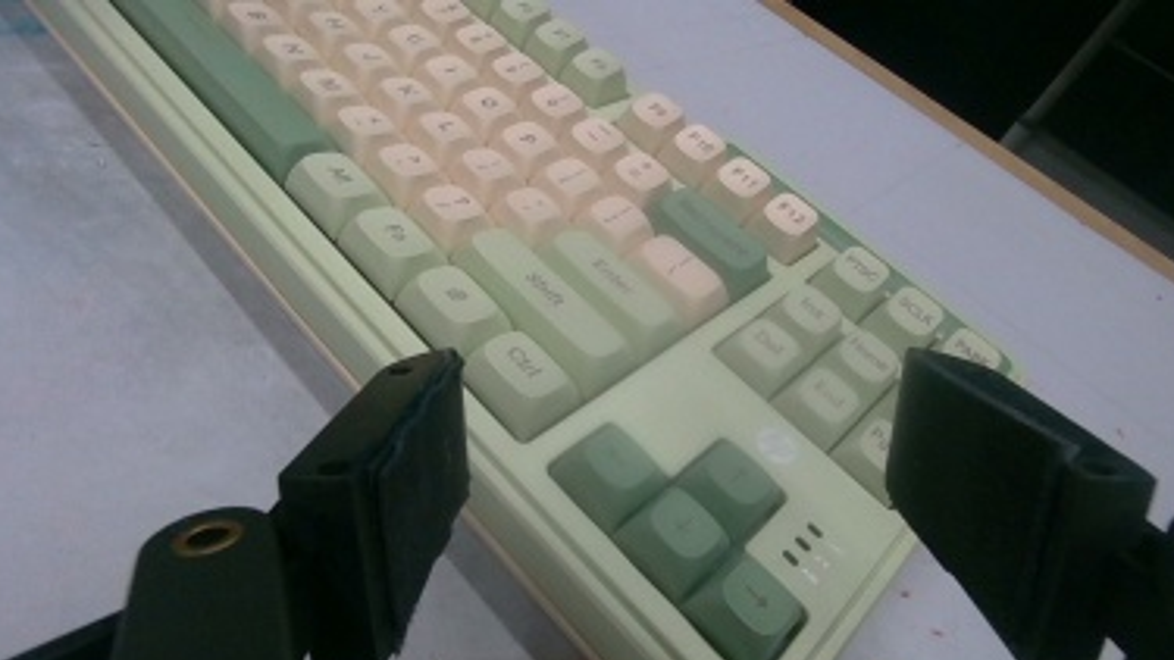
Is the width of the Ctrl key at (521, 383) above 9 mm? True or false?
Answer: True
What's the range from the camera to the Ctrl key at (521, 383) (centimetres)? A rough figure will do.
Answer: 14 cm
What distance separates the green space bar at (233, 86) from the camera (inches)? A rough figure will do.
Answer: 7 in
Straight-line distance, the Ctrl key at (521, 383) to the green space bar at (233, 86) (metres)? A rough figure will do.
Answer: 0.12 m
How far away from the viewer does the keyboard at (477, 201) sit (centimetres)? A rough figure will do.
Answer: 18 cm
